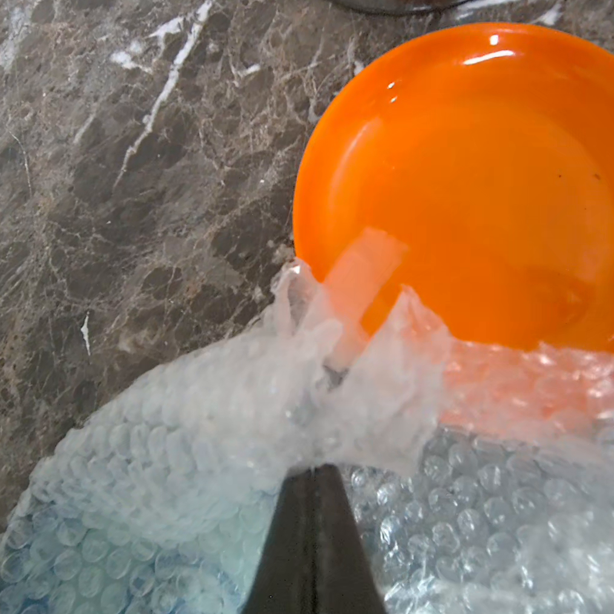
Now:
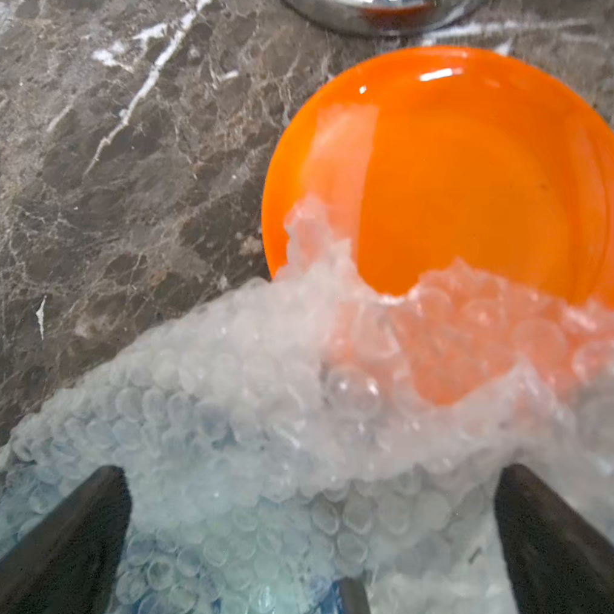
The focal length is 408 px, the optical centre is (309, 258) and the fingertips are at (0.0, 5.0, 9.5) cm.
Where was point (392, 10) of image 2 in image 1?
out of view
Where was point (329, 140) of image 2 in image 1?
[359, 143]
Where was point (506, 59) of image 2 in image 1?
[553, 32]
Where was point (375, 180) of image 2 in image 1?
[409, 181]
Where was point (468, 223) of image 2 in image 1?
[512, 221]
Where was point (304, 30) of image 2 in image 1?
[327, 12]
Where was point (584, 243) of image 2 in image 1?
out of view
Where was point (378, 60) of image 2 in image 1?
[410, 44]
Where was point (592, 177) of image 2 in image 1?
out of view
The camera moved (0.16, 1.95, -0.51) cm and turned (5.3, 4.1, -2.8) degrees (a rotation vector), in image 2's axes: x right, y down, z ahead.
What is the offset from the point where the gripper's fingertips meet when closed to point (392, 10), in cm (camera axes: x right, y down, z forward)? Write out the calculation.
In image 1: out of view, so can't triangulate
Estimated depth ≈ 20.5 cm
Right of the camera ≈ 4.2 cm
Down from the camera ≈ -11.7 cm
From the fingertips = (right, down, depth) − fingertips = (4.2, -11.7, 20.5) − (0.0, 5.0, 9.5) = (4.2, -16.7, 11.0) cm
Between the fingers? no
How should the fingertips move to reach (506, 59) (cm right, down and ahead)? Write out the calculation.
In image 1: (553, 32)
Lens distortion: small
Without the rotation = (553, 32) rotated by (-5.3, -4.1, 2.8) degrees = (515, 97)
Parallax in y = 97 − 59 = 38 px
Pixels from centre = 97 − 258 = -161 px
Depth = (focal length × move down − pixels from centre × move ahead) / parallax = (408 × 1.95 − (-161) × (-0.51)) / 38 = (795.6 − 82.11) / 38 = 713.49 / 38 = 18.8 cm
Right of the camera ≈ 9.1 cm
Down from the camera ≈ -8.6 cm
From the fingertips = (right, down, depth) − fingertips = (9.1, -8.6, 18.8) − (0.0, 5.0, 9.5) = (9.1, -13.6, 9.3) cm
Between the fingers? no
